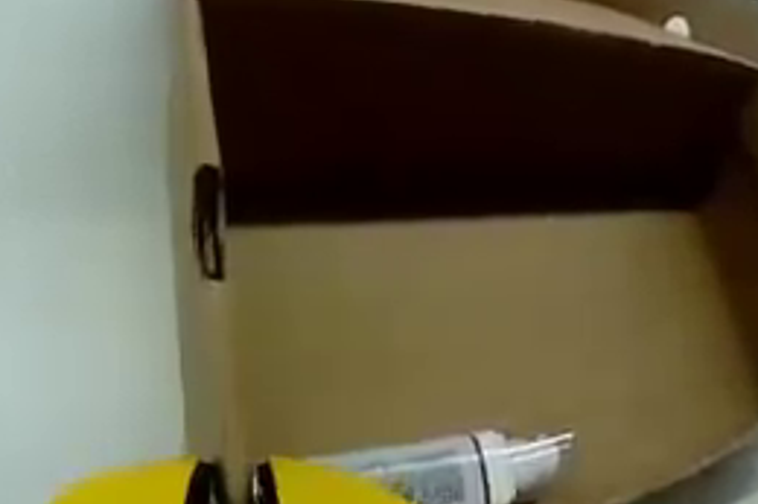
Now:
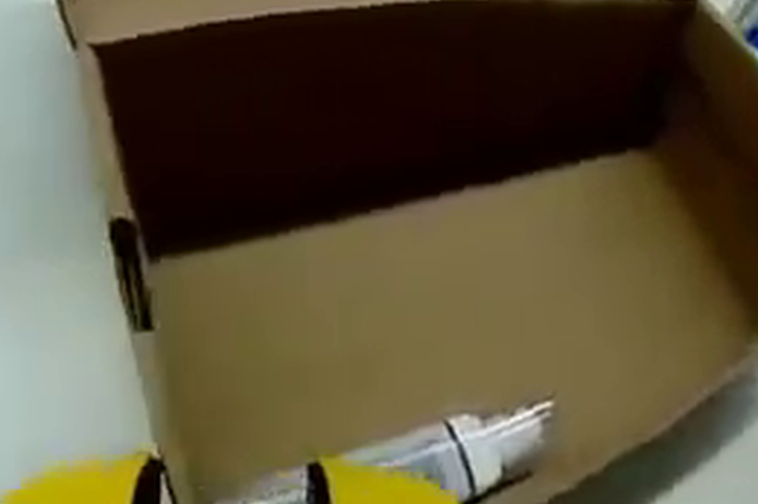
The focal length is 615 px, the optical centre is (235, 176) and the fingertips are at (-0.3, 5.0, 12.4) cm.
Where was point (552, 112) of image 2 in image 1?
[612, 157]
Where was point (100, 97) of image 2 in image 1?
[199, 45]
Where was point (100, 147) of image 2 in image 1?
[190, 96]
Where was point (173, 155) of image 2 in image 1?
[261, 119]
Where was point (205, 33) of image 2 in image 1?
[308, 5]
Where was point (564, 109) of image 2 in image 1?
[623, 156]
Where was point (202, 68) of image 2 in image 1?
[300, 39]
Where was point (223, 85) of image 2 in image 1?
[316, 62]
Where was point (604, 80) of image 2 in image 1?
[666, 135]
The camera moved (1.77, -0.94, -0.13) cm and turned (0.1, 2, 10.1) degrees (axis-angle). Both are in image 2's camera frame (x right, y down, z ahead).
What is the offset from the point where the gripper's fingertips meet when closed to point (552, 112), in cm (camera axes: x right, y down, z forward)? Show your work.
Match in image 1: (612, 157)
Lens distortion: too large to triangulate
Depth by eye ≈ 26.4 cm
Right of the camera ≈ 15.1 cm
Down from the camera ≈ -3.1 cm
Offset = (right, down, depth) − fingertips = (15.1, -3.1, 26.4) − (-0.3, 5.0, 12.4) = (15.4, -8.1, 14.0) cm
If I closed now, would that point be between the fingertips? no
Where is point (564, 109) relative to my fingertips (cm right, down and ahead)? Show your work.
Match in image 1: (623, 156)
Lens distortion: too large to triangulate
Depth by eye ≈ 26.4 cm
Right of the camera ≈ 15.8 cm
Down from the camera ≈ -3.3 cm
Offset = (right, down, depth) − fingertips = (15.8, -3.3, 26.4) − (-0.3, 5.0, 12.4) = (16.1, -8.3, 14.0) cm
If I closed now, would that point be between the fingertips? no
